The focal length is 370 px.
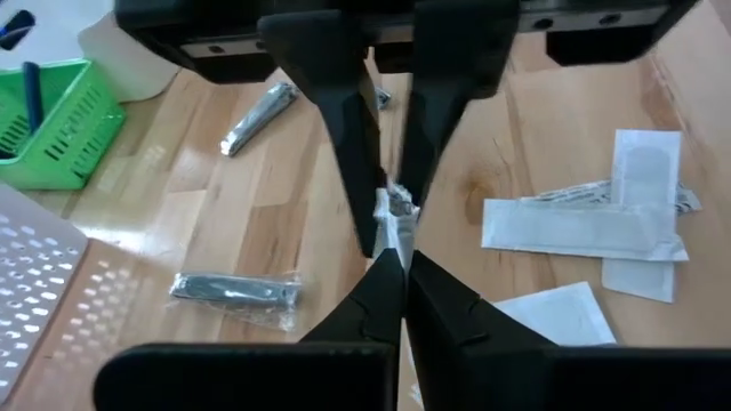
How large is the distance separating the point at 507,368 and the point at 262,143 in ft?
0.90

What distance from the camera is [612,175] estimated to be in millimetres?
196

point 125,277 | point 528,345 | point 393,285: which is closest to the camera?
point 528,345

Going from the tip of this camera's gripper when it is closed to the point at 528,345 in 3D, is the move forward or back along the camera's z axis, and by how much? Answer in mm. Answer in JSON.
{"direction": "back", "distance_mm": 53}

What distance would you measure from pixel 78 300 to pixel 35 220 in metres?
0.06

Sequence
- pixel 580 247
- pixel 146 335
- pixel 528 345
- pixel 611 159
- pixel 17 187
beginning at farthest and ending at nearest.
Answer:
pixel 17 187
pixel 146 335
pixel 611 159
pixel 580 247
pixel 528 345

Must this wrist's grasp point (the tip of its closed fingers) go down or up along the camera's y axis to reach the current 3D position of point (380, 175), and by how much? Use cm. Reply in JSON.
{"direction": "up", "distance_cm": 3.1}

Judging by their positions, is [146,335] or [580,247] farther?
[146,335]

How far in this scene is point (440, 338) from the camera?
68 millimetres

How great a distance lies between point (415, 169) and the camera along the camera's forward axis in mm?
114

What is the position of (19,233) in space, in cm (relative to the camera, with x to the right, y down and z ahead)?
(-22.2, 1.6, 23.4)

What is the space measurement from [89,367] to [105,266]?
0.07 m

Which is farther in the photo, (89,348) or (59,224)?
(59,224)

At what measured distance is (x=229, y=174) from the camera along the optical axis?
0.28m

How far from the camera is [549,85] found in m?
0.24

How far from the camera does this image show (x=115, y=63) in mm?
326

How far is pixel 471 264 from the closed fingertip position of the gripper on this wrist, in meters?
0.10

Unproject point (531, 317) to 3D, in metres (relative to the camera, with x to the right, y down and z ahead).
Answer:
(0.078, 0.052, 0.175)

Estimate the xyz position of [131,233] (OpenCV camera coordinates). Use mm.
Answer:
(-180, 19, 280)

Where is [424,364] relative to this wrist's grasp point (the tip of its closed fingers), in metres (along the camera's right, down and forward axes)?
(0.002, 0.015, -0.029)

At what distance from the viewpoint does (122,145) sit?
34.0 cm

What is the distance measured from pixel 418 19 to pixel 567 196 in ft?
0.46

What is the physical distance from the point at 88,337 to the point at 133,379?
0.27 m

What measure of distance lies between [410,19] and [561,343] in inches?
5.94

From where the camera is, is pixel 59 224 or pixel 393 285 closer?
pixel 393 285

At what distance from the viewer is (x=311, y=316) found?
0.21m

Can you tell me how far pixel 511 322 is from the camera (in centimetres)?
6.5
